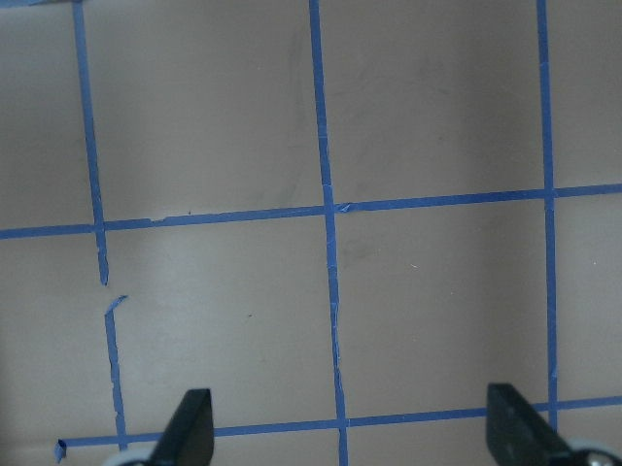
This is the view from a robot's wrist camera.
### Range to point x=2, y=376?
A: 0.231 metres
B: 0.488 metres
B

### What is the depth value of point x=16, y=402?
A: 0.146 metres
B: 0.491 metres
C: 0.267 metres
B

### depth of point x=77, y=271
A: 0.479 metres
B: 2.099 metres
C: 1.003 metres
A

